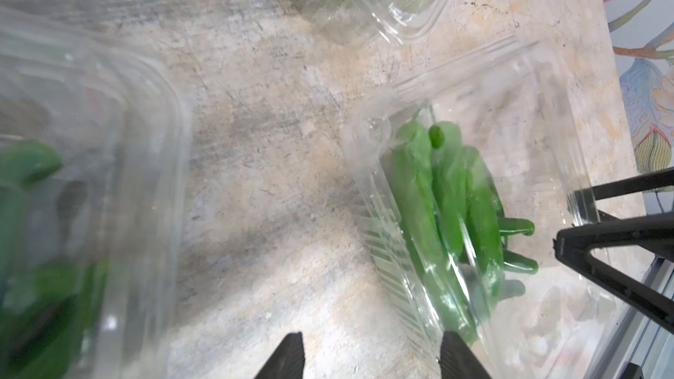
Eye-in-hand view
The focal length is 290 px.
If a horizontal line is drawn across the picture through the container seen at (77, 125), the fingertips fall below it.
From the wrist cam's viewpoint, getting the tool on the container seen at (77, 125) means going up.
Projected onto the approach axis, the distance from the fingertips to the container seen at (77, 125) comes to 4.3 cm.
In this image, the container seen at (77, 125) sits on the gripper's left.
